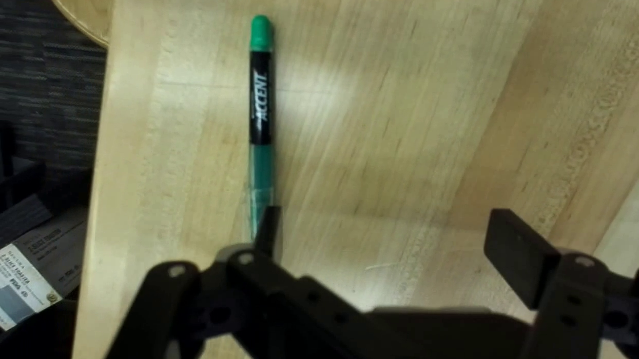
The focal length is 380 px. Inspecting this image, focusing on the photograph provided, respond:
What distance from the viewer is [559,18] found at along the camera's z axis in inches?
6.41

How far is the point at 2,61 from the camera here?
117.8 cm

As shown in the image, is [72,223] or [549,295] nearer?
[549,295]

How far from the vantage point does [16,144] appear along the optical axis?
1.256m

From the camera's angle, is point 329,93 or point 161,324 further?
point 329,93

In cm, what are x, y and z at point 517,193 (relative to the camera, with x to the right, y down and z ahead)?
(9.8, 0.7, 18.7)

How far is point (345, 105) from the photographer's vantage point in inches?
7.10

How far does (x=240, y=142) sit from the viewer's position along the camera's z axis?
0.191 meters

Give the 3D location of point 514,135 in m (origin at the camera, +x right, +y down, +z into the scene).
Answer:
(0.092, -0.021, 0.178)

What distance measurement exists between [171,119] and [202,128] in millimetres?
17

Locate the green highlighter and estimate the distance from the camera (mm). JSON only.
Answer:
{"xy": [260, 97], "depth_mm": 173}

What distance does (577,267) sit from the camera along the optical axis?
0.112m

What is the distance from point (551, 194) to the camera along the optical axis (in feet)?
0.610

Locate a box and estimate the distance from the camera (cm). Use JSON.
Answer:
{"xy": [24, 284], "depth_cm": 103.2}

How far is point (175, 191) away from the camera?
0.202m

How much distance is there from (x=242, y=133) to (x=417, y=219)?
0.327ft

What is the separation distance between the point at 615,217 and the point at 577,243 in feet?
0.070

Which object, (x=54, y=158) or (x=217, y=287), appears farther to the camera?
(x=54, y=158)

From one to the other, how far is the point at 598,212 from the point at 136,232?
24.2 cm
